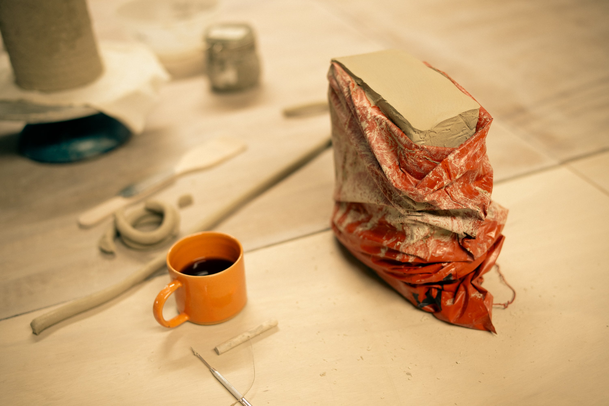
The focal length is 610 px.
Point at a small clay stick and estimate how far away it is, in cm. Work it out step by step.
Pixel: (245, 336)
Edges: (215, 351), (276, 320)
Apparent size = √((276 - 215)² + (351 - 320)²) = 68 px
Physical size ≈ 7.2 cm
Distance = focal length · physical size / apparent size = 610 · 7.2 / 68 = 64.6 cm
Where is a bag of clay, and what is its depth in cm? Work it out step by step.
Pixel: (415, 183)
Edges: (374, 53), (466, 326)
Apparent size = √((466 - 374)² + (326 - 53)²) = 288 px
Physical size ≈ 30.3 cm
Distance = focal length · physical size / apparent size = 610 · 30.3 / 288 = 64.2 cm
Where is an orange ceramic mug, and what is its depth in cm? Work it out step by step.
Pixel: (207, 287)
Edges: (174, 326), (226, 233)
Apparent size = √((226 - 174)² + (326 - 233)²) = 107 px
Physical size ≈ 11.3 cm
Distance = focal length · physical size / apparent size = 610 · 11.3 / 107 = 64.4 cm
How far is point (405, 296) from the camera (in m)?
0.689
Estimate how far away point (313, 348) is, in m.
0.648
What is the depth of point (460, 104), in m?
0.624
